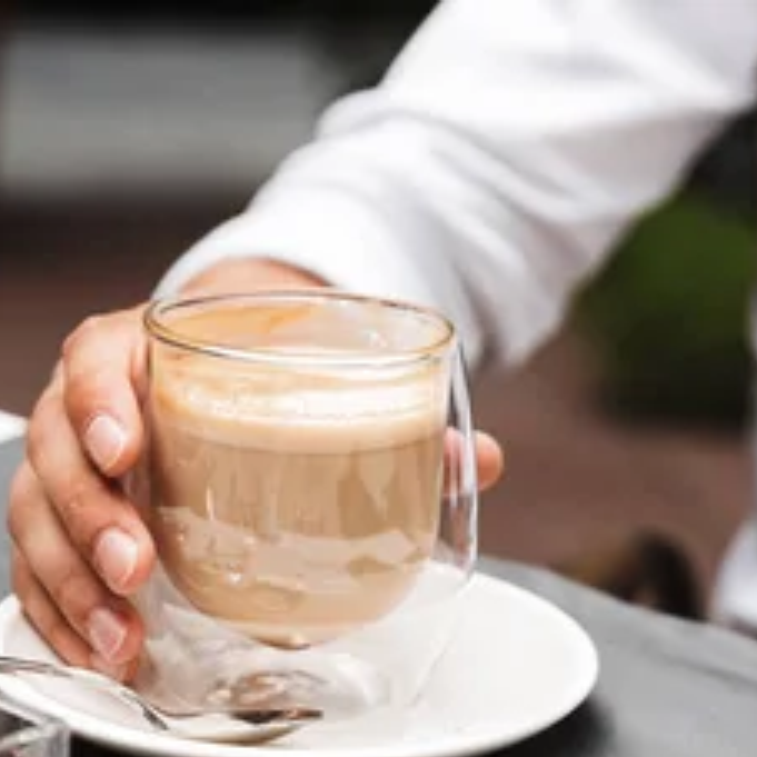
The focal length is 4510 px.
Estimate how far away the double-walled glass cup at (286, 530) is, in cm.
113.2
